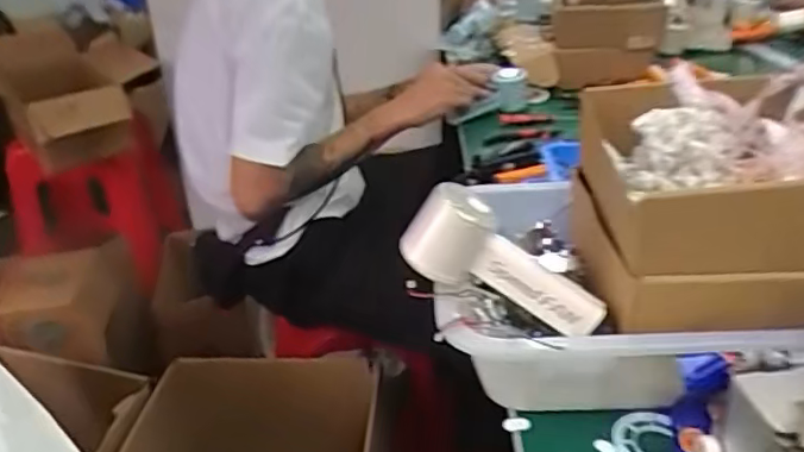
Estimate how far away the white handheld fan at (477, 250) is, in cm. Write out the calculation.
Edges: (425, 199), (592, 333)
Physical span ≈ 16.1 cm
Span in the image = √((592 - 425)² + (333 - 199)²) = 214 px
Focal length ≈ 680 px
Depth = focal length × physical span / span in the image = 680 × 16.1 / 214 = 51.2 cm
